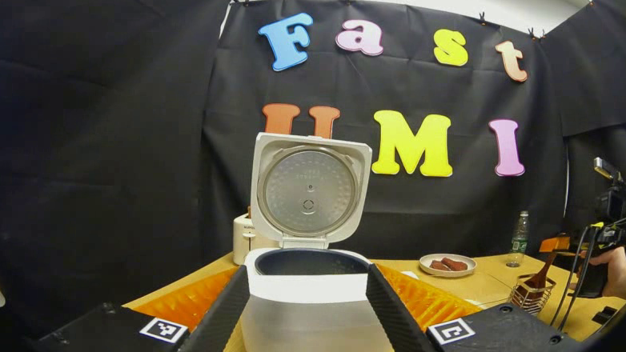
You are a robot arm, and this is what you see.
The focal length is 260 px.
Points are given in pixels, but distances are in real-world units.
The segment joining pixel <431, 229> and pixel <302, 117> has a length of 711 millimeters.
Pixel <274, 188> is at a depth of 462 millimeters.
Measured from the camera, the farther of pixel <302, 117> and pixel <166, 258> is pixel <302, 117>.
By my estimate, pixel <224, 326> is 96 millimeters from the camera.
